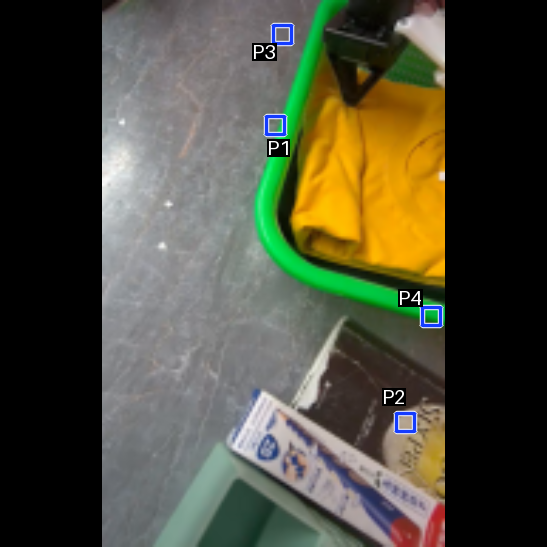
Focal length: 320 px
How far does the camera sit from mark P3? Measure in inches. ~17.4 inches.
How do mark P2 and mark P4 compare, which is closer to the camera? Mark P4.
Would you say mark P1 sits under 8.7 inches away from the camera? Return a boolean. False
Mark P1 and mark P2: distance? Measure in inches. ~14.0 inches.
